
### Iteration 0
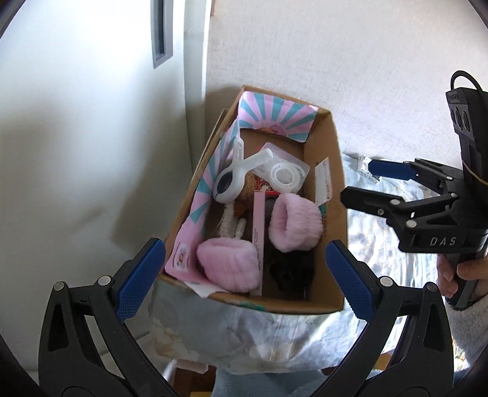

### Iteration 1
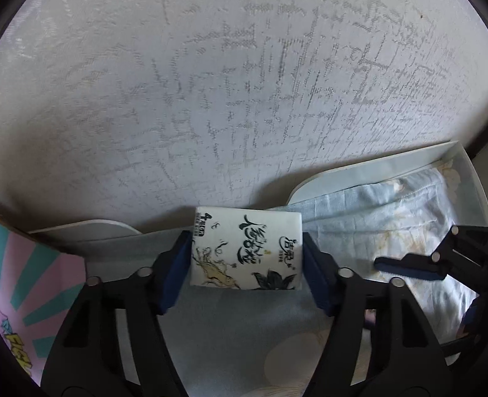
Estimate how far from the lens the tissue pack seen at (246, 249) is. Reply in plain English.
The z-distance from the camera to the tissue pack seen at (246, 249) is 0.099 metres.

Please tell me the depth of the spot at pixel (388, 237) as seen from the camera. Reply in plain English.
The spot at pixel (388, 237) appears at a camera distance of 0.134 metres.

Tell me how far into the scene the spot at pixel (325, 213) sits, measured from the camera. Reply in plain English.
The distance between the lens and the spot at pixel (325, 213) is 0.140 metres.

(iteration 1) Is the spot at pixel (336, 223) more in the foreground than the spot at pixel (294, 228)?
no

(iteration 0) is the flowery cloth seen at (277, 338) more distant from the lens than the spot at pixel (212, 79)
no

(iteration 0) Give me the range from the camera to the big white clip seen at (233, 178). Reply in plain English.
Measured from the camera, the big white clip seen at (233, 178) is 0.245 metres away.

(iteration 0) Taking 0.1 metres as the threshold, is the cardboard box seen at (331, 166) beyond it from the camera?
yes

